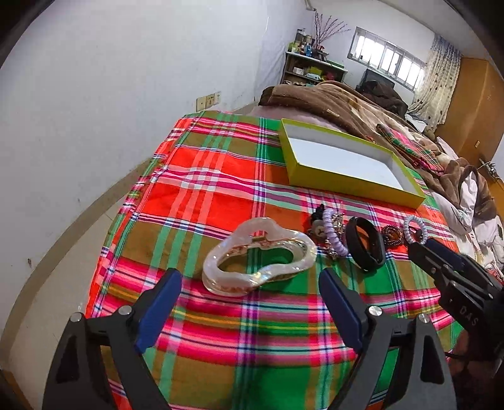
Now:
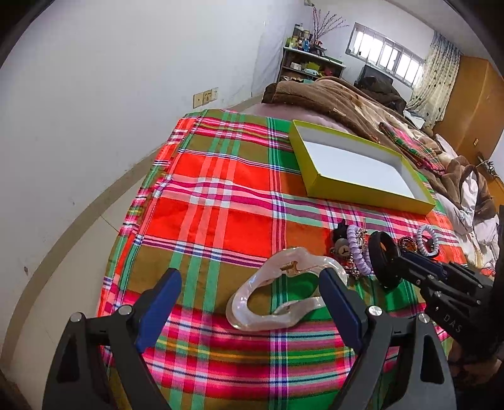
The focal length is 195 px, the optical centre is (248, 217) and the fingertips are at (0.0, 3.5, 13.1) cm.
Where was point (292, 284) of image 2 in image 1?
[268, 258]
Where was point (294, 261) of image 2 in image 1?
[264, 232]
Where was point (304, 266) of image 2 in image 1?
[274, 237]
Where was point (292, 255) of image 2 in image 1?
[259, 224]
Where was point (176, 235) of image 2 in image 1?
[167, 212]
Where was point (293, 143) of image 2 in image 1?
[281, 140]
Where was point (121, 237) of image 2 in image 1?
[120, 215]
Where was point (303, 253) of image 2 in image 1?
[272, 224]
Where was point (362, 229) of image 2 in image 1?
[340, 213]
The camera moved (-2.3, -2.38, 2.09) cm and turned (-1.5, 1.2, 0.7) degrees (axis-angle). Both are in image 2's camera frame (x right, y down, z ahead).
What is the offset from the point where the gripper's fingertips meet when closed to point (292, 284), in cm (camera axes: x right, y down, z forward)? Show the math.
Same point in image 1: (268, 258)
Lens distortion: too large to triangulate
Depth ≈ 15.4 cm
Right of the camera ≈ 3.7 cm
Down from the camera ≈ 5.6 cm
From the fingertips = (right, down, depth) - fingertips = (3.7, 5.6, 15.4) - (0.0, 3.5, 13.1) = (3.7, 2.1, 2.3) cm
Between the fingers? no
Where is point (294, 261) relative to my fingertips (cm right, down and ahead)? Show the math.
Same point in image 1: (264, 232)
Lens distortion: small
With the camera's turn undone = (264, 232) rotated by (1.5, -1.2, -0.7) degrees = (260, 227)
Parallax in x = 260 - 294 = -34 px
Pixels from centre = 260 - 248 = 12 px
Depth = (focal length × move right - pixels from centre × move ahead) / parallax = (195 × (-2.3) - 12 × 2.09) / (-34) = (-448.5 - 25.08) / (-34) = -473.58 / (-34) = 13.9 cm
Right of the camera ≈ 3.4 cm
Down from the camera ≈ 3.3 cm
From the fingertips = (right, down, depth) - fingertips = (3.4, 3.3, 13.9) - (0.0, 3.5, 13.1) = (3.4, -0.2, 0.8) cm
Between the fingers? maybe
